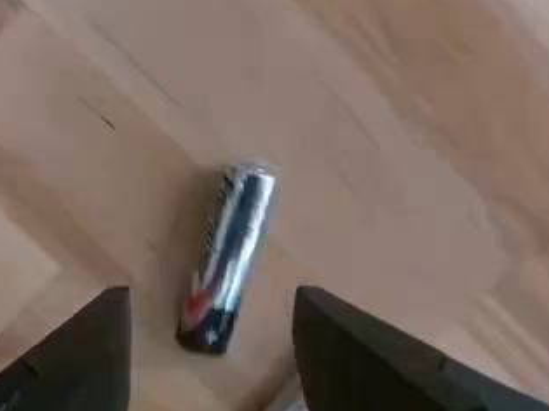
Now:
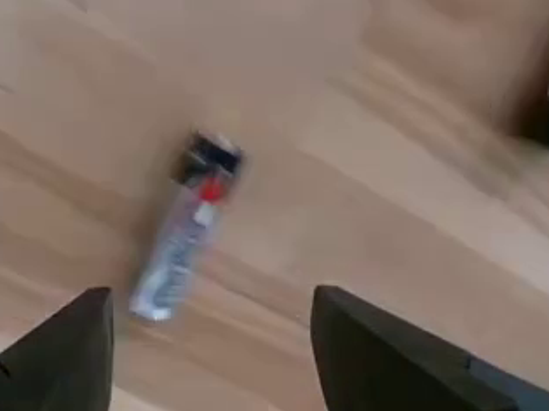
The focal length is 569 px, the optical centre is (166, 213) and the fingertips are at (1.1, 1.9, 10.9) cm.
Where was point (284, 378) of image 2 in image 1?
out of view
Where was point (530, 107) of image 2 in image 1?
out of view
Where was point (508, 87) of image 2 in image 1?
out of view
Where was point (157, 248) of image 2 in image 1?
out of view
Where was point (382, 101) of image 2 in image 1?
[495, 340]
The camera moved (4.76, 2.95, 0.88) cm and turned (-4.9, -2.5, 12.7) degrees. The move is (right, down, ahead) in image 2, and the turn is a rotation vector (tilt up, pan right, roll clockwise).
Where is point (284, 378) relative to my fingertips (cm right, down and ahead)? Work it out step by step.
In image 1: out of view, so can't triangulate
Estimated depth: about 17.2 cm
Right of the camera = (x - centre x) * depth / focal length = (284 - 166) * 17.2 / 569 = 3.6 cm
Down from the camera = (y - centre y) * depth / focal length = (378 - 213) * 17.2 / 569 = 5.0 cm
From the fingertips = (right, down, depth) - fingertips = (3.6, 5.0, 17.2) - (1.1, 1.9, 10.9) = (2.5, 3.1, 6.3) cm
Between the fingers? no
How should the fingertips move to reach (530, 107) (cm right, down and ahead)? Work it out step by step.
In image 1: out of view, so can't triangulate
Estimated depth: about 14.7 cm
Right of the camera = (x - centre x) * depth / focal length = (530 - 166) * 14.7 / 569 = 9.4 cm
Down from the camera = (y - centre y) * depth / focal length = (107 - 213) * 14.7 / 569 = -2.7 cm
From the fingertips = (right, down, depth) - fingertips = (9.4, -2.7, 14.7) - (1.1, 1.9, 10.9) = (8.3, -4.6, 3.8) cm
Between the fingers? no
